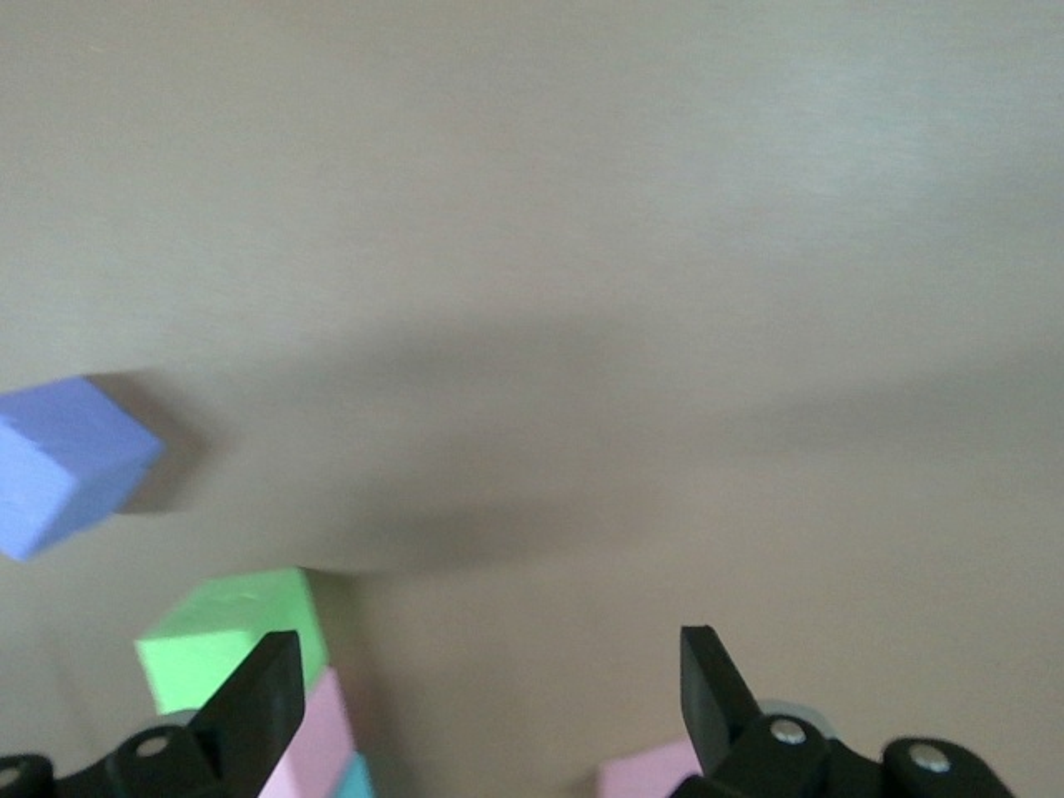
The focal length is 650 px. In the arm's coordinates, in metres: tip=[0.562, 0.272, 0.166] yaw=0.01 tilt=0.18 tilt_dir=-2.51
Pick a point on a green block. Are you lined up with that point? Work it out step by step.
Green block: pixel (225, 639)
Where the gripper would land: (558, 448)
Error right in the image ~ -0.145 m
Error up in the image ~ -0.072 m
Image right, in the arm's axes = (cos(yaw), sin(yaw)) = (cos(0.01), sin(0.01)) = (1.000, 0.010)
Image up, in the arm's axes = (-sin(yaw), cos(yaw)) = (-0.010, 1.000)
Move = error right * image right + error up * image up = -0.145 * (1.000, 0.010) + (-0.072) * (-0.010, 1.000) = (-0.144, -0.073) m
Target = tip + move = (0.562, 0.272) + (-0.144, -0.073) = (0.418, 0.199) m
Length of the move = sqrt((-0.144)**2 + (-0.073)**2) = 0.161 m
Lined up (within 0.02 m)? 0.161 >= 0.02, so no
